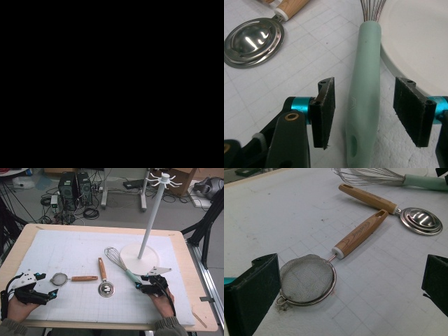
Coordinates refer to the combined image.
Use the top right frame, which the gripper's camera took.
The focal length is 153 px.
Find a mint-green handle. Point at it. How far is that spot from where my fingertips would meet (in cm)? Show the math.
Where the fingertips would meet: at (361, 92), depth: about 11.2 cm
Mint-green handle: at (363, 84), depth: about 9.1 cm
Ahead = object depth - fingertip depth = 9.1 - 11.2 = -2.1 cm
Right of the fingertips: about 0.0 cm
Down from the fingertips: about -0.6 cm
Straight-line distance = sqrt(ahead^2 + right^2 + down^2) = sqrt((-2.1)^2 + 0.0^2 + (-0.6)^2) = 2.2 cm
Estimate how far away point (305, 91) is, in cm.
14.1
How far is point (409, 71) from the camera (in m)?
0.134
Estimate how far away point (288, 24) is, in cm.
19.0
